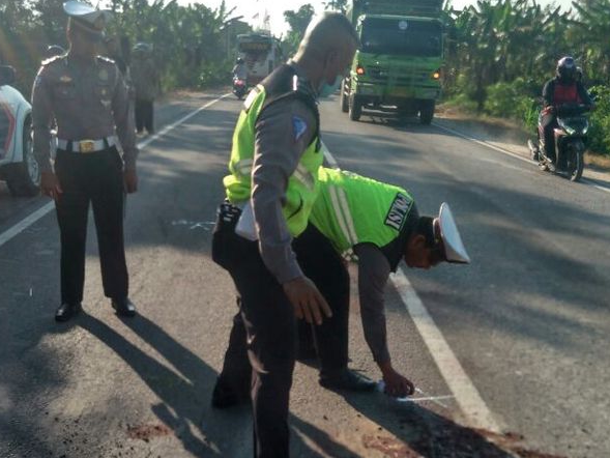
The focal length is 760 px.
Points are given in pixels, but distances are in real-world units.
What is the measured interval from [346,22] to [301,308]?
1064 millimetres

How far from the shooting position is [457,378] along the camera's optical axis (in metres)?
4.29

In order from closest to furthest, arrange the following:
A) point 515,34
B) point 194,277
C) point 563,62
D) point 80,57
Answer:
1. point 80,57
2. point 194,277
3. point 563,62
4. point 515,34

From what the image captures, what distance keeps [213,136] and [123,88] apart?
11314 mm

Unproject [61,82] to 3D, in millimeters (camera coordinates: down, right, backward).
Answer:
(-895, -1486, -4608)

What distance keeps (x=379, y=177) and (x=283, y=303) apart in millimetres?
8364

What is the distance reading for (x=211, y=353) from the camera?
4475 millimetres

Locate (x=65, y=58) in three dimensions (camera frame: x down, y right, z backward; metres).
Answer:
(-1.05, -1.48, -4.66)

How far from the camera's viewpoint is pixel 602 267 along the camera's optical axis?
6.79m

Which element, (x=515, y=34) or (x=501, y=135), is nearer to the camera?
(x=501, y=135)

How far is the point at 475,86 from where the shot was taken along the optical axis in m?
29.1

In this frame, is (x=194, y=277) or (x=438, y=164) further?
(x=438, y=164)

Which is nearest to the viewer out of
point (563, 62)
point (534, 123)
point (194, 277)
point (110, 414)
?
point (110, 414)

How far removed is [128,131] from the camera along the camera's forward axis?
494cm

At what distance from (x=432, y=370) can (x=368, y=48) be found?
16534 millimetres

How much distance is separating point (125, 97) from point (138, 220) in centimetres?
317

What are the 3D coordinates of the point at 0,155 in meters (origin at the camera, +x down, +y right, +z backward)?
(-0.77, -3.21, -7.94)

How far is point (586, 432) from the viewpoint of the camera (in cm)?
373

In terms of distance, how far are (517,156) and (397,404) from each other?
11881 mm

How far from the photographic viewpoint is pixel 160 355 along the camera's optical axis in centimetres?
441

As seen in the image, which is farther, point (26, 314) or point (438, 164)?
point (438, 164)

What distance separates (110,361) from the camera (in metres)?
4.31

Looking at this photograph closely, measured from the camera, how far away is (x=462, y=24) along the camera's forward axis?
31356 millimetres
